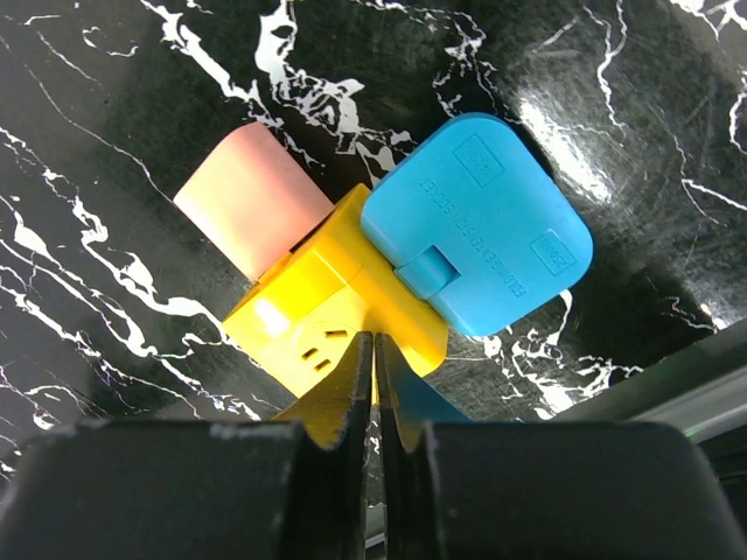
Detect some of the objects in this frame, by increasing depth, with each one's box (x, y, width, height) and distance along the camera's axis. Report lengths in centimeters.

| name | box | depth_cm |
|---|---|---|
| blue plastic case | [362, 113, 231, 223] | 14.2 |
| yellow plastic block | [223, 184, 225, 213] | 15.3 |
| pink block | [174, 123, 160, 158] | 15.8 |

